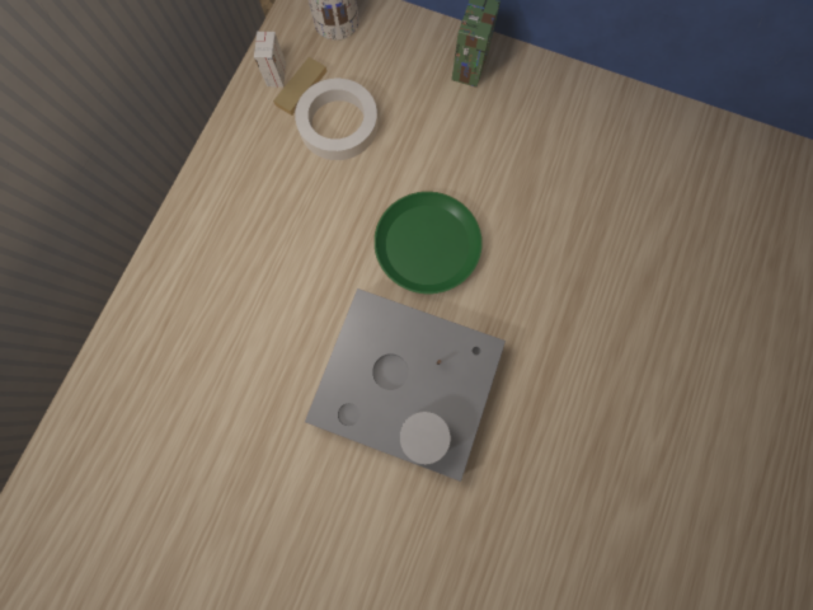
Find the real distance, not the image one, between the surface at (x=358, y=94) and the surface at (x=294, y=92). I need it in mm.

94

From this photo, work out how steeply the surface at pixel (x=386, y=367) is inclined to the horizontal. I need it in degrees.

0

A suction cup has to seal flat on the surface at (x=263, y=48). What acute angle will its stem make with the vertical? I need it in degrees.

0

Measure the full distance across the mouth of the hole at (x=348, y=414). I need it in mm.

26

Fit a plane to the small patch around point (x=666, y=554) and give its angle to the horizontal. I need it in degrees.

0

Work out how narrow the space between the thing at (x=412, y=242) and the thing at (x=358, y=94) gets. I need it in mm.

92

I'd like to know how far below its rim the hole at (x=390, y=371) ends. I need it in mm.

12

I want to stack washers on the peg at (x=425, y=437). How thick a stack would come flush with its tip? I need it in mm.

35

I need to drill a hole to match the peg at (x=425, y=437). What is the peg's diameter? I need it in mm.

53

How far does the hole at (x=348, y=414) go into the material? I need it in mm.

7

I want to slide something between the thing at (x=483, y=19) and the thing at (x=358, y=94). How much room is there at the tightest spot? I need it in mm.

119

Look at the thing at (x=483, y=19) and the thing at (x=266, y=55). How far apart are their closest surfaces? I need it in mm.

239

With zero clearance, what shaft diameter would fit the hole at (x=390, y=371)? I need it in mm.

42

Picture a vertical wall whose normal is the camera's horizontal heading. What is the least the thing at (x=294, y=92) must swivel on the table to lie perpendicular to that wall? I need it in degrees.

33

